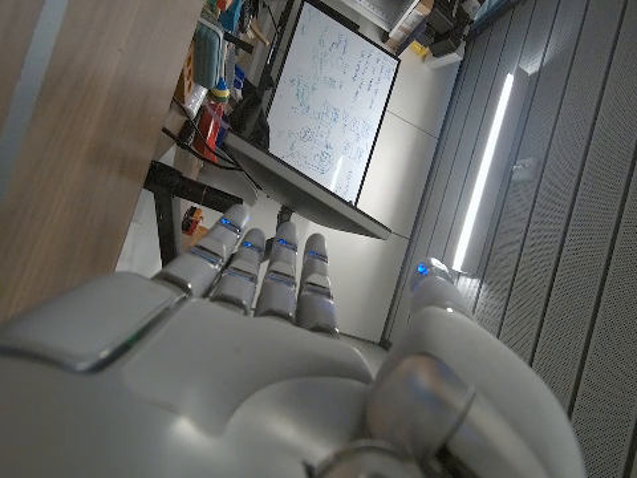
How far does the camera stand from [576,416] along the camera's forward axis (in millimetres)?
1093

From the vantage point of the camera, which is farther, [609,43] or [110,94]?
[609,43]

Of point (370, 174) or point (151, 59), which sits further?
point (370, 174)

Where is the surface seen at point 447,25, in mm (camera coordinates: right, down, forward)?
(964, -1457, 2165)

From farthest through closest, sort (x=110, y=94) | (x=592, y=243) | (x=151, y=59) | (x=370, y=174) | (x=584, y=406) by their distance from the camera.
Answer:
(x=370, y=174) > (x=592, y=243) > (x=584, y=406) > (x=151, y=59) > (x=110, y=94)

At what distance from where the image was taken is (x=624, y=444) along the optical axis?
949 millimetres

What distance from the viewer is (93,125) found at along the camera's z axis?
0.28 m

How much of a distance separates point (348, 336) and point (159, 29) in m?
2.32

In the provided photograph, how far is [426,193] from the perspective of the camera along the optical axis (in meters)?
2.52

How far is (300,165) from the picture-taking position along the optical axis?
204.8cm

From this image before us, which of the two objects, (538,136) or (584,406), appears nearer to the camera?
(584,406)

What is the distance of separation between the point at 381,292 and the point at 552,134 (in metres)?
1.53

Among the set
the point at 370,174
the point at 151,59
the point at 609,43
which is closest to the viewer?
the point at 151,59

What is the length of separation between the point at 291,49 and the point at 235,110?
2.646 ft

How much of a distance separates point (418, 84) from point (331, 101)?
3.174 ft

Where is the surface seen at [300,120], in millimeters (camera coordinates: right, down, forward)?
(-117, -748, 2037)

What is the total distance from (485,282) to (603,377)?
2.231 feet

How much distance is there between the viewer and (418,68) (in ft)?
8.31

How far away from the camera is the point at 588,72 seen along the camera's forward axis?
1.52 meters

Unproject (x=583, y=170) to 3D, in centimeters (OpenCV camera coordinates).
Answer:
(129.9, -30.9, 138.0)

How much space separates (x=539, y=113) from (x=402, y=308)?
152.1cm

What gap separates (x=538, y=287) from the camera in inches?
55.05

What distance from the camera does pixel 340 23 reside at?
208.1cm
